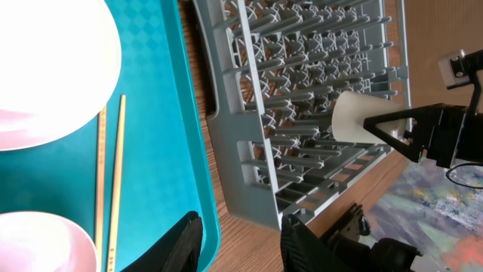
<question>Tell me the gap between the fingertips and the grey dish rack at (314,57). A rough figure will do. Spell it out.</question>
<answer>four hundred twenty-six millimetres</answer>
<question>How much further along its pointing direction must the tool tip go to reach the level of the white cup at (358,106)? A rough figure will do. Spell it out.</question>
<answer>two hundred sixty-one millimetres</answer>
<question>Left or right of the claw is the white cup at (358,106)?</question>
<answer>right</answer>
